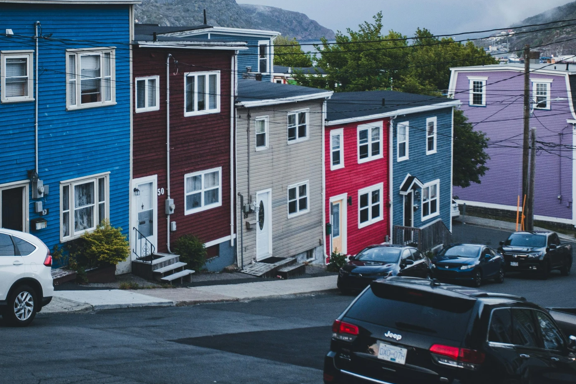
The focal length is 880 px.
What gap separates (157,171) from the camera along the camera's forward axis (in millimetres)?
27583

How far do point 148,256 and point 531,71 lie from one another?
35754 millimetres

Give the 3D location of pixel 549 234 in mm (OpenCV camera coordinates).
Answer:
(11122, 1806, 38817)

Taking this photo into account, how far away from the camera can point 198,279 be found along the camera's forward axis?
28.2 meters

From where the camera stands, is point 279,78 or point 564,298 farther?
point 279,78

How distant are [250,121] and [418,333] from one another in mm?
22750

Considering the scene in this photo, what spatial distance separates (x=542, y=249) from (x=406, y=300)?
96.9ft

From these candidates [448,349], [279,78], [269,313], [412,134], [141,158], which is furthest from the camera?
[279,78]

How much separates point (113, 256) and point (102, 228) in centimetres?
87

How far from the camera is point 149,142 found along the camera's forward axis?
2716 cm

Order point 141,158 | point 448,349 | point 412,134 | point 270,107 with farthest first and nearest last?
point 412,134
point 270,107
point 141,158
point 448,349

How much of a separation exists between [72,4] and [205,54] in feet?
20.5

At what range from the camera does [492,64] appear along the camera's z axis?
62381 mm

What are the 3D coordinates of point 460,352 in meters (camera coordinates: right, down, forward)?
(1.67, 1.56, 8.85)

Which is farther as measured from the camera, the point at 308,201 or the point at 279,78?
the point at 279,78

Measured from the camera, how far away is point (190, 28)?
3776 cm

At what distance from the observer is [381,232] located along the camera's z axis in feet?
135

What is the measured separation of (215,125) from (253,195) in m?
3.29

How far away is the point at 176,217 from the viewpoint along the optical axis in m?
28.5

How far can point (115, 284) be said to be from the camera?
24403 millimetres

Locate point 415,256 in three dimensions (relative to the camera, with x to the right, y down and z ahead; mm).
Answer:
(4212, 2134, 29945)

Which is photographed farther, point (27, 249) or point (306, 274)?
point (306, 274)

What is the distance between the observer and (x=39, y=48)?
22.9m
